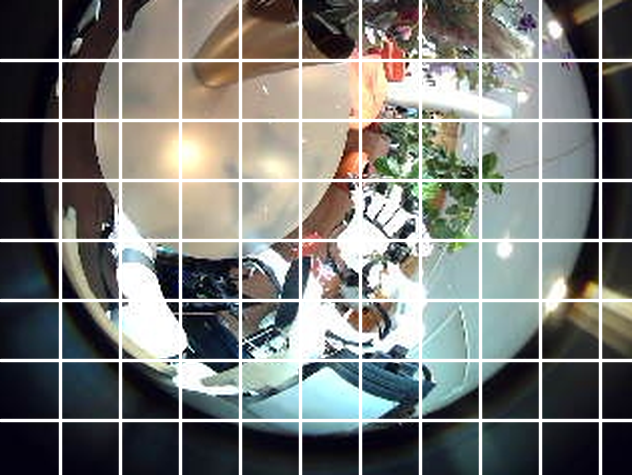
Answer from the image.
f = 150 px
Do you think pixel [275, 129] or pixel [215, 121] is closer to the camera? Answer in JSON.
{"result": "pixel [215, 121]"}

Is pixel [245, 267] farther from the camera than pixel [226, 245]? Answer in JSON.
{"result": true}

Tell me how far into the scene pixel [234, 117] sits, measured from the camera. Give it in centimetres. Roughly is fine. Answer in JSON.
{"result_cm": 25}

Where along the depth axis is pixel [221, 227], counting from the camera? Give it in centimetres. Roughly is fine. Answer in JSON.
{"result_cm": 42}

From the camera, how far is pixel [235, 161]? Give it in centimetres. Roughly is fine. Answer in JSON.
{"result_cm": 33}

